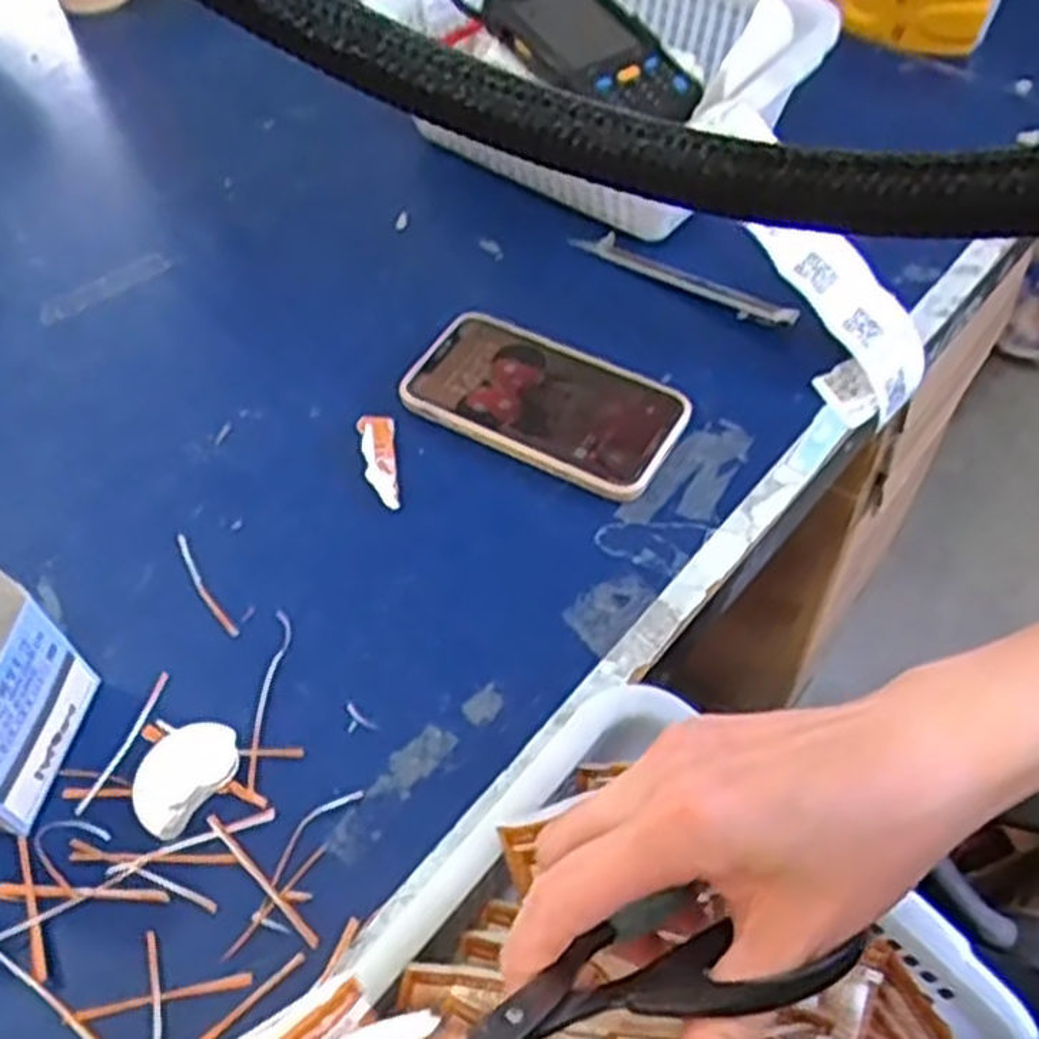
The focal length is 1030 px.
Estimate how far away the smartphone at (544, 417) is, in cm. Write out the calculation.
Edge pixels: (423, 353), (668, 455)
Actual size parallel to the image plane ≈ 14.6 cm
Apparent size = √((668 - 423)² + (455 - 353)²) = 265 px
Distance = focal length · actual size / apparent size = 1030 · 14.6 / 265 = 56.7 cm
